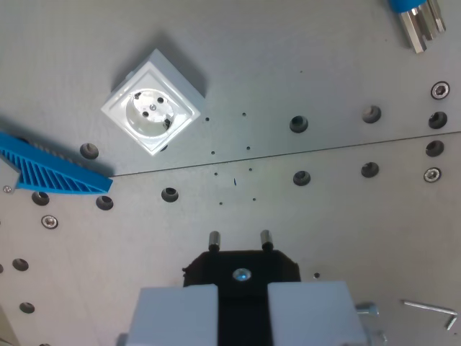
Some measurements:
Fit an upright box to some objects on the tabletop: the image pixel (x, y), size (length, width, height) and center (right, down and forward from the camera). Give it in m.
- white power socket: [154, 103]; [0.061, 0.059, 0.050]; [-0.064, -0.063, 0.392] m

